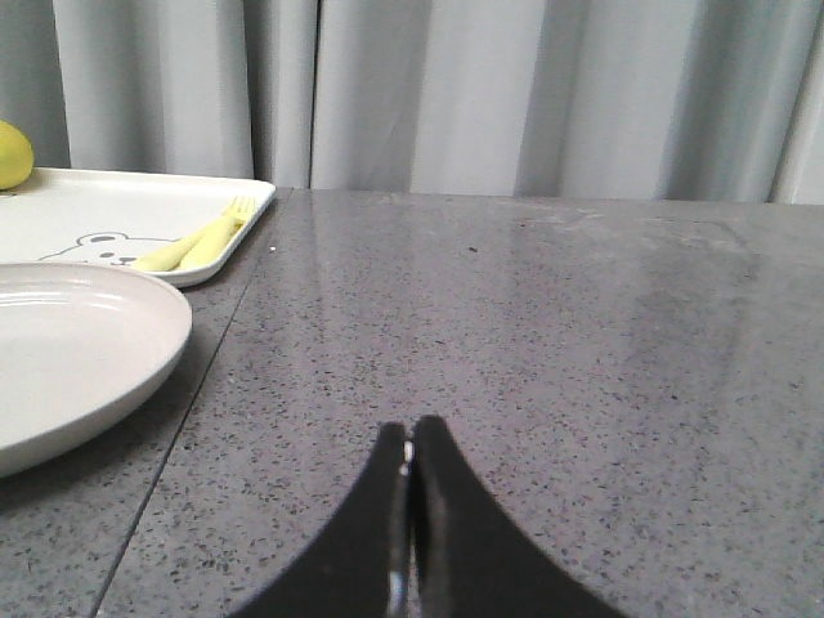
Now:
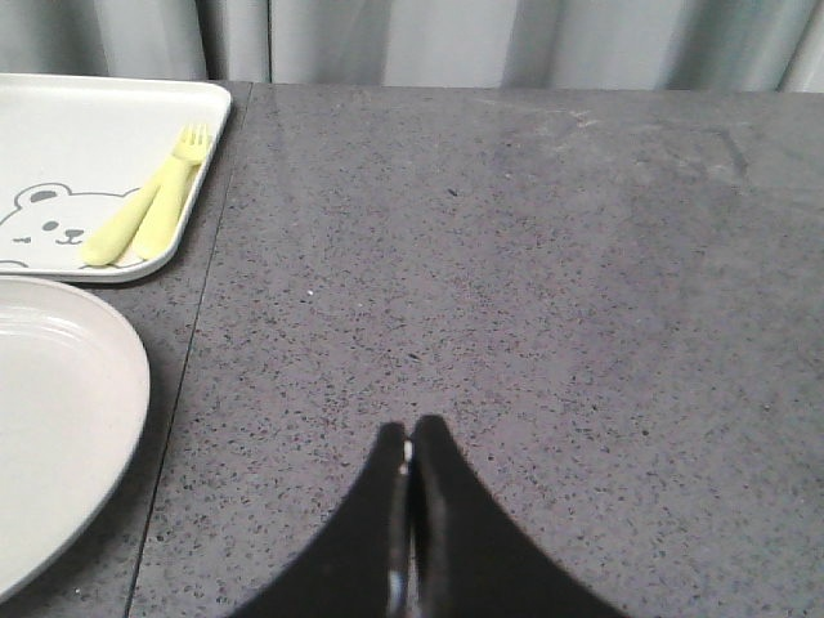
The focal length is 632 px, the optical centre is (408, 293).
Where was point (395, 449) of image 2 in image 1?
on the gripper
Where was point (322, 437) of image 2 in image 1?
[351, 388]
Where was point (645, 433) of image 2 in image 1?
[674, 397]
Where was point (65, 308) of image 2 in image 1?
[116, 288]
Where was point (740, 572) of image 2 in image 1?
[791, 494]
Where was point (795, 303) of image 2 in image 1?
[810, 322]
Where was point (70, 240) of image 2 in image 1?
[123, 263]
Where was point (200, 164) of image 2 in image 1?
[243, 223]
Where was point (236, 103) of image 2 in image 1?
[278, 196]
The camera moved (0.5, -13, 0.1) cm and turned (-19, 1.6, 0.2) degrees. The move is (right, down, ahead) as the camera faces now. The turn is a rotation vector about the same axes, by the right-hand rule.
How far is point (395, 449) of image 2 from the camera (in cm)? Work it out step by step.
Same point in image 1: it moves with the camera, so can't triangulate
Depth ≈ 10.0 cm
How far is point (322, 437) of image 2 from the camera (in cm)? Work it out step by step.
Same point in image 1: (351, 388)
Lens distortion: small
Without the rotation = (351, 388) rotated by (19, -1.6, -0.2) degrees = (333, 177)
Shift in y = 177 - 437 = -260 px
Pixels from centre = 177 - 293 = -116 px
Depth = (focal length × move down - pixels from centre × move ahead) / shift = (632 × (-13) - (-116) × 0.1) / (-260) = (-8216 - (-11.6)) / (-260) = -8204.4 / (-260) = 31.6 cm
